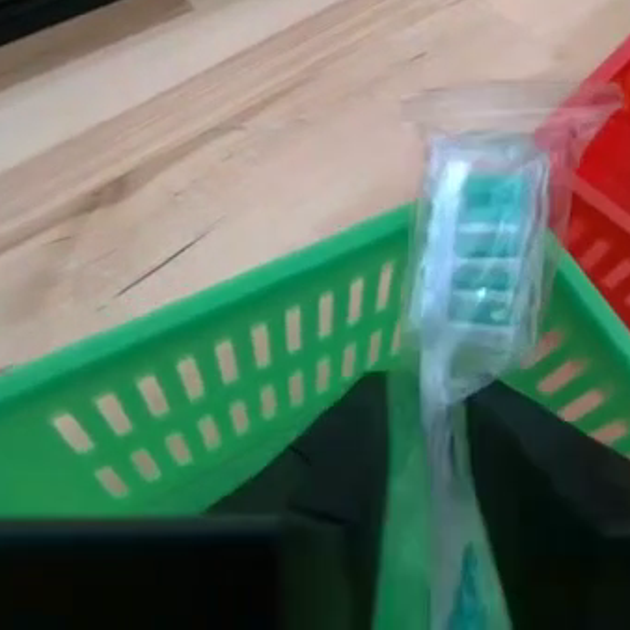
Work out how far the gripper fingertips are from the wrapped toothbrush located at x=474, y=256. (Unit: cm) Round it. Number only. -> 3
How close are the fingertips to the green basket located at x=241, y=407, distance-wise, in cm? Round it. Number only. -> 4
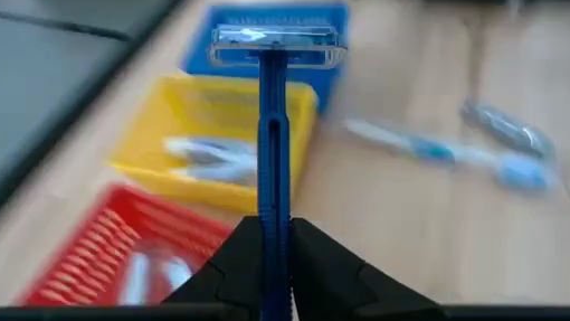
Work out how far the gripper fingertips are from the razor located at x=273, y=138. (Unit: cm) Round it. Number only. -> 3
